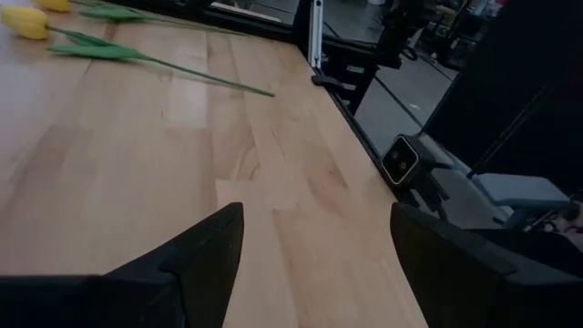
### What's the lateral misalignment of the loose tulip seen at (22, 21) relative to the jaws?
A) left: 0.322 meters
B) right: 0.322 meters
A

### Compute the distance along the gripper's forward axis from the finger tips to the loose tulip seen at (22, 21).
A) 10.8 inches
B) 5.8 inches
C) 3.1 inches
A

